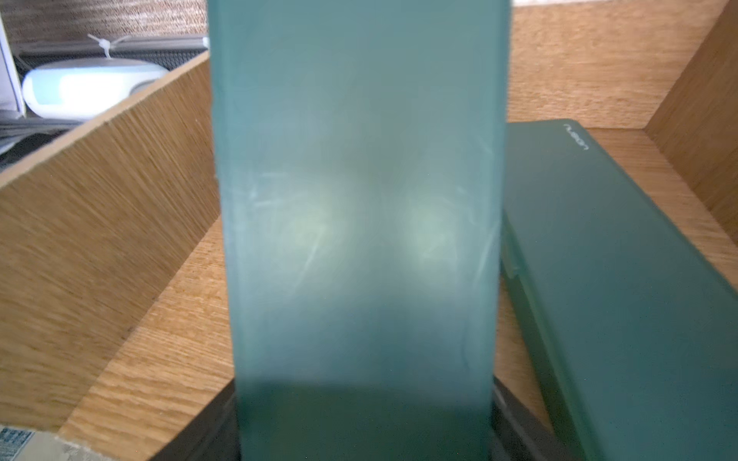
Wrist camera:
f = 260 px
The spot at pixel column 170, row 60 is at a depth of 0.261 metres.
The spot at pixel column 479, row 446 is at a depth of 0.063 metres.
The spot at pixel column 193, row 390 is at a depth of 0.116 metres.
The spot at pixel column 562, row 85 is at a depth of 0.190 metres.
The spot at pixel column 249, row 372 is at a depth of 0.061 metres.
